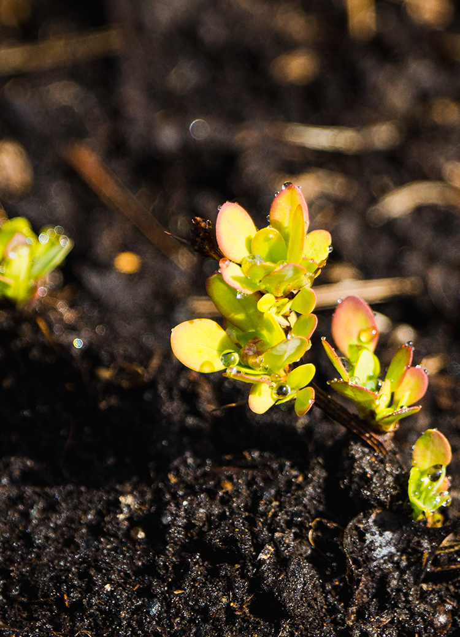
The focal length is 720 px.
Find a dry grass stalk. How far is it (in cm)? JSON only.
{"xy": [335, 293], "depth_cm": 13.9}
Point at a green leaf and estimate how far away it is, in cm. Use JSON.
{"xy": [200, 345], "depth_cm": 8.9}
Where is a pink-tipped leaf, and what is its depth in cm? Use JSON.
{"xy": [354, 325], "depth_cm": 9.5}
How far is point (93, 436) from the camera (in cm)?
11.0
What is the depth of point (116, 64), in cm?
16.9
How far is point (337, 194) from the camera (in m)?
0.155
